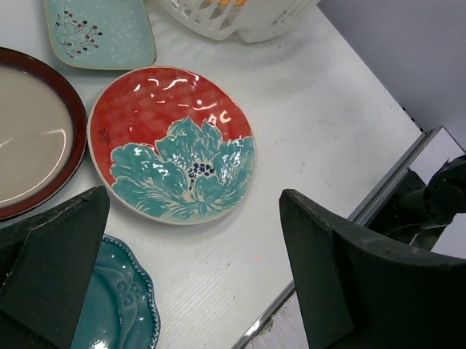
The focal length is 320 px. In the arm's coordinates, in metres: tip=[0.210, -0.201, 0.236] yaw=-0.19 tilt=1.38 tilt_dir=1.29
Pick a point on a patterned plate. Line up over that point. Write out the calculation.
Patterned plate: pixel (174, 142)
Going straight down, the gripper lands at: (119, 262)
Gap right in the image ≈ 0.051 m
Gap up in the image ≈ 0.151 m
Image right, in the arm's axes = (cos(yaw), sin(yaw)) = (cos(-0.19), sin(-0.19)) = (0.982, -0.189)
Image up, in the arm's axes = (-sin(yaw), cos(yaw)) = (0.189, 0.982)
Move = gap right × image right + gap up × image up = 0.051 × (0.982, -0.189) + 0.151 × (0.189, 0.982) = (0.079, 0.139) m
New position = tip + move = (0.210, -0.201) + (0.079, 0.139) = (0.289, -0.062) m
Length of the move = √(0.079² + 0.139²) = 0.160 m
Lined up already (within 0.02 m)? 0.160 ≥ 0.02, so no
